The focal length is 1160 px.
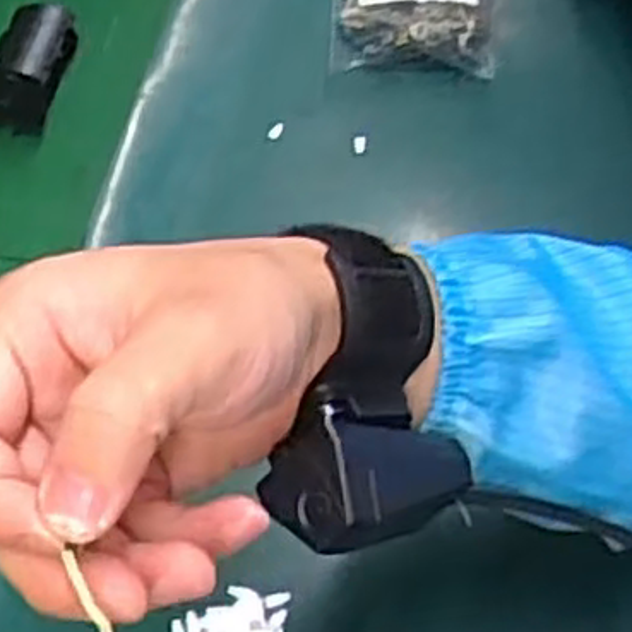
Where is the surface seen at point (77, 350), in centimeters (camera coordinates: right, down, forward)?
(-6.2, 0.9, 29.7)

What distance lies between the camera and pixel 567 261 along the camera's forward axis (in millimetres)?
423

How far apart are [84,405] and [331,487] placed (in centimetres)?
8.9

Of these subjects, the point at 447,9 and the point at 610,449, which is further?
the point at 447,9

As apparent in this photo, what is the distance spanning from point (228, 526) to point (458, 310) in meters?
0.115

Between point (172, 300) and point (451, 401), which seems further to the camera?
point (451, 401)

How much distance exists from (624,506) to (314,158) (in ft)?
0.934

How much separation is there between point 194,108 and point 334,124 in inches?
3.04

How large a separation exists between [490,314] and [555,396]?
0.035 m

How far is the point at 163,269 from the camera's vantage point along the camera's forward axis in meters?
0.309

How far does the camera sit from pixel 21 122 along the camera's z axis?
24.93 inches

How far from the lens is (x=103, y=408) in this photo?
26.2 centimetres

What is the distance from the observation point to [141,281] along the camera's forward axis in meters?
0.303

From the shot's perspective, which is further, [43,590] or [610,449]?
[610,449]

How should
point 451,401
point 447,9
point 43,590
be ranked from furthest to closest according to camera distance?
point 447,9, point 451,401, point 43,590

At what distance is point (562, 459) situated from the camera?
0.387 meters

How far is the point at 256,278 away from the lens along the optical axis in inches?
12.37

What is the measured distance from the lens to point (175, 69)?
0.645 meters

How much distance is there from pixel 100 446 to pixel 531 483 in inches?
7.18

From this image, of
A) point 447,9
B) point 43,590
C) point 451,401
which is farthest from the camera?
point 447,9

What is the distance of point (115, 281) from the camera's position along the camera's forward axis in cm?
30.1

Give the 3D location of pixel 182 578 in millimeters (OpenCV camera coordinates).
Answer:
(-33, 65, 287)

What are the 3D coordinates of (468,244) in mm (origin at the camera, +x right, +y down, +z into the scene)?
(53, -25, 414)
